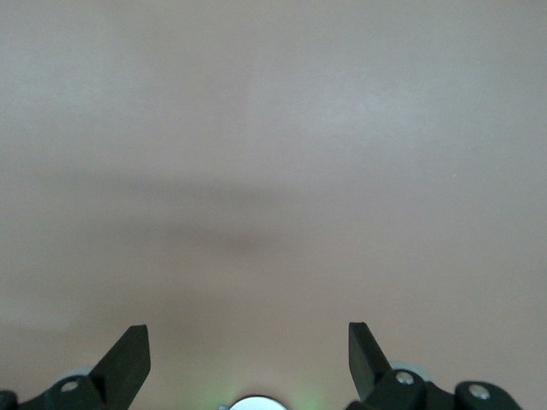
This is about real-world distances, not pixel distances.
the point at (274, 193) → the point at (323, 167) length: 10.3 centimeters
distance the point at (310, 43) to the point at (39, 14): 49.9 centimeters
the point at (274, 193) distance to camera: 64.1 centimeters
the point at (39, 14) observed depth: 61.6 centimeters
